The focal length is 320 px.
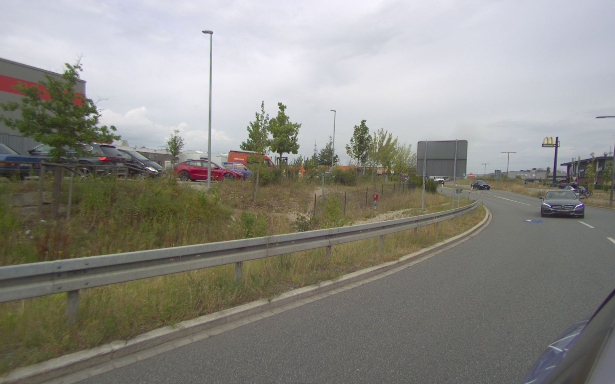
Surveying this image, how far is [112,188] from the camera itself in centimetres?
1180

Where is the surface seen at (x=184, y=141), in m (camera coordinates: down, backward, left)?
(-4.98, -34.92, 13.06)

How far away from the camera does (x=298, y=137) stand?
2117cm

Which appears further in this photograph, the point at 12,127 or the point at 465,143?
the point at 465,143

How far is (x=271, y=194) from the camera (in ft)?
57.3

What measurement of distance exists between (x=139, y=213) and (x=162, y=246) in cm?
182

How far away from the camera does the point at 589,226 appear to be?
12462 millimetres

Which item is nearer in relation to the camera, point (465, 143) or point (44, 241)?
point (44, 241)

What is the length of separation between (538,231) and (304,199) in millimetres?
10439

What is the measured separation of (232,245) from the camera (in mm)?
12930

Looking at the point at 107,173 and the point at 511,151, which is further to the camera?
the point at 511,151

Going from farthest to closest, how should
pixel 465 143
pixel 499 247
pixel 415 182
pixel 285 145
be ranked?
pixel 415 182, pixel 285 145, pixel 465 143, pixel 499 247

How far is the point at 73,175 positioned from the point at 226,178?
345 inches

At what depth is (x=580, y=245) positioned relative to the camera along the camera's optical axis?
332 inches

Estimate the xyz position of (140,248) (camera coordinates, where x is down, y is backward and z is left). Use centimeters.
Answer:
(179, -992, 509)

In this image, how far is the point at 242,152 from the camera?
25.4 meters

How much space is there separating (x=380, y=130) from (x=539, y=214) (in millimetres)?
12303

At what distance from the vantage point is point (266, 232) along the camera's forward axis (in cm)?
1394

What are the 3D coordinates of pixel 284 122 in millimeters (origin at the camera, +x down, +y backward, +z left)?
(-4198, -21101, 1228)

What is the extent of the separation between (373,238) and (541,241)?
16.6 ft

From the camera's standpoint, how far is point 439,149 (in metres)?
18.3

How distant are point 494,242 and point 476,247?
3.66 ft

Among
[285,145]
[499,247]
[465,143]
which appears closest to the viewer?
[499,247]
